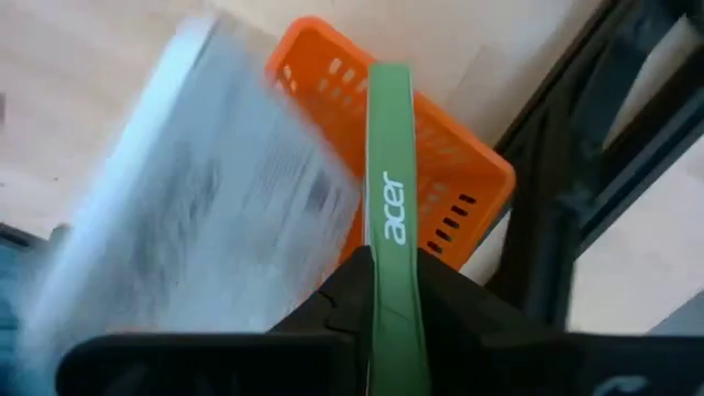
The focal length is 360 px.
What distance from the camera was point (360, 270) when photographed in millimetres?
86

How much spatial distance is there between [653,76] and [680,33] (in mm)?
20

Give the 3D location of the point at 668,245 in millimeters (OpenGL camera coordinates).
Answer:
(204, -29, -229)

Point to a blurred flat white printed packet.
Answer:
(209,209)

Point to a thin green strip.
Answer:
[389, 188]

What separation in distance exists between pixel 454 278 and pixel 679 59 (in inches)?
7.41

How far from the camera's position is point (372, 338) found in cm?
8.0

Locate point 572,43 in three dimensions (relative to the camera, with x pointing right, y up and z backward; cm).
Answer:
(10.7, 7.7, -17.3)

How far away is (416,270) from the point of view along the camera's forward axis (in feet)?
0.292

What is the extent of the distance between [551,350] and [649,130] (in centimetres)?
19.8

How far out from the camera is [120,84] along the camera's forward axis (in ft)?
0.624

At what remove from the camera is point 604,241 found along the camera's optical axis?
228 millimetres

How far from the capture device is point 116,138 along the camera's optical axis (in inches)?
8.06

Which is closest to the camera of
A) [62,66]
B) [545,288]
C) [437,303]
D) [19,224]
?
[437,303]

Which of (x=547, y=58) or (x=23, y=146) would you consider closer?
(x=547, y=58)

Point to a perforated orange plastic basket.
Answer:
(462, 180)

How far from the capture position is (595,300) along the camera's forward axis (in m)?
0.252

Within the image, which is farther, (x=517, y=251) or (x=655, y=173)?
(x=655, y=173)

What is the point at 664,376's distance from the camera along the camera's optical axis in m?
0.036

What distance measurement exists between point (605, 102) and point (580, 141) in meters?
0.026
